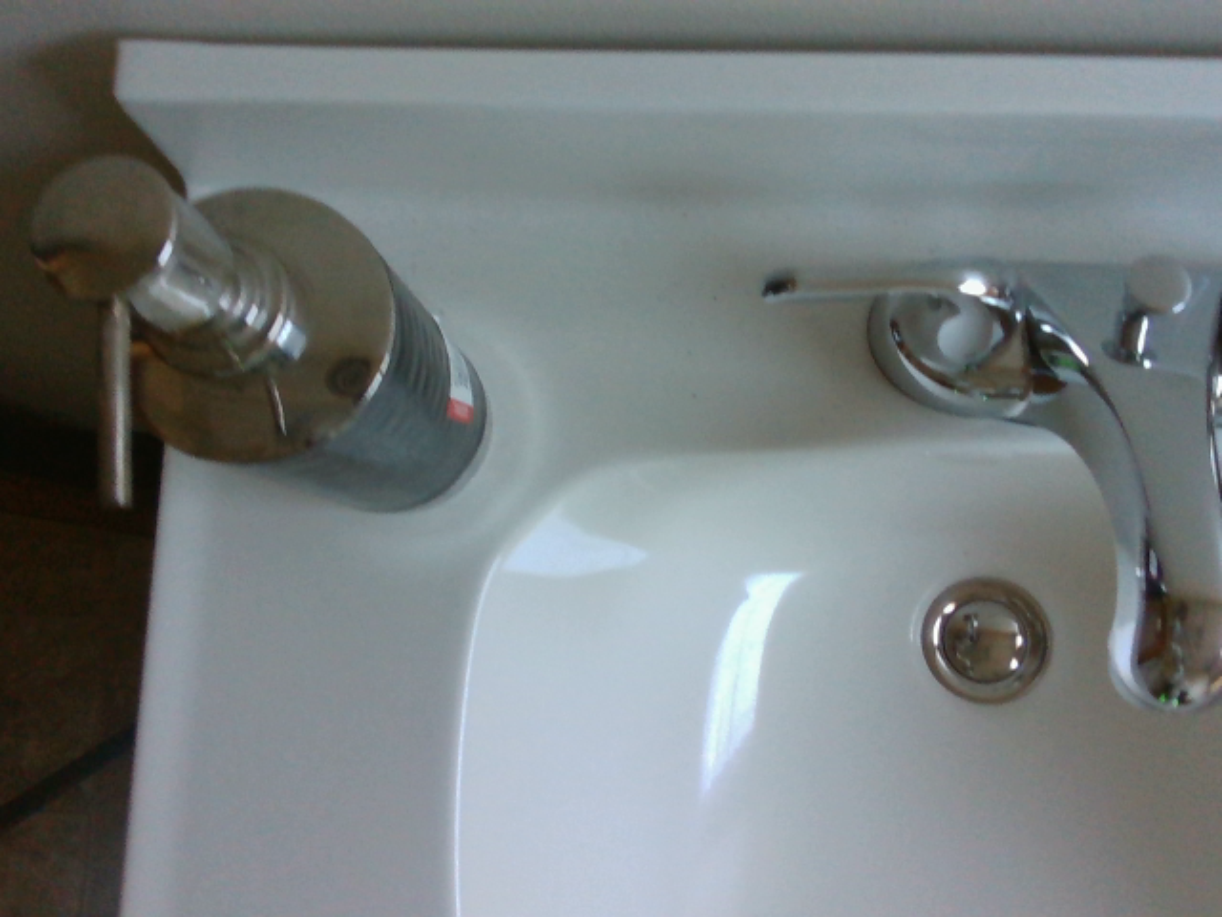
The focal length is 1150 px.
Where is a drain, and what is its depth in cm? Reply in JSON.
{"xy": [986, 635], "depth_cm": 51.5}
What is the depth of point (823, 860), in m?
0.491
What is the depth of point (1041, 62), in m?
0.327
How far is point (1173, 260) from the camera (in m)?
0.336
